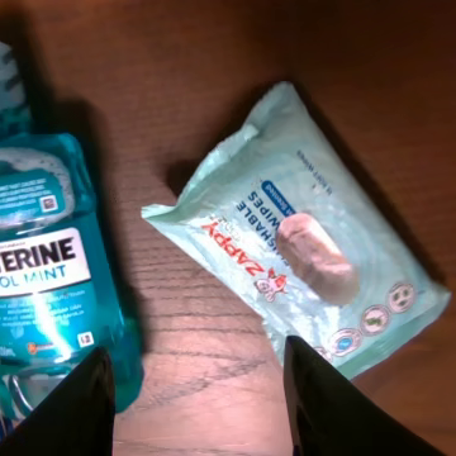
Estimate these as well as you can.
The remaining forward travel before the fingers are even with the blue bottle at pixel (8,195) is 0.08 metres.
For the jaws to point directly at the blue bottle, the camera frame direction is up.
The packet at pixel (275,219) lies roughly 0.09 metres from the fingertips.
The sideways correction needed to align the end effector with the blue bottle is 0.07 metres to the left.
